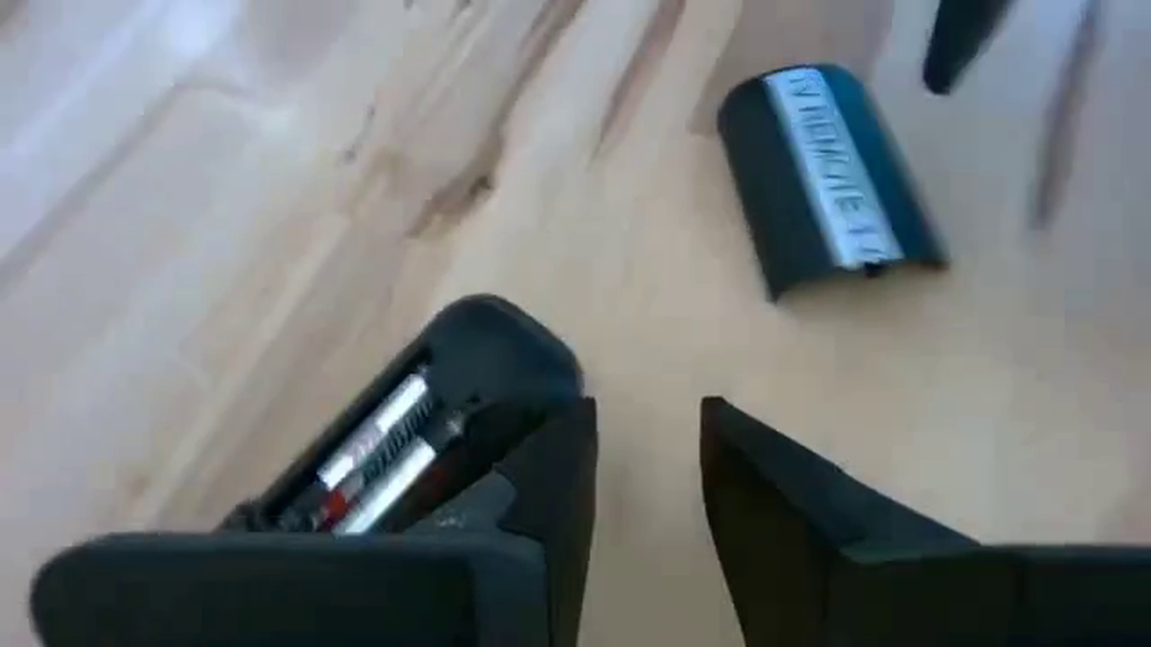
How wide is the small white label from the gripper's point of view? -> 1.5 cm
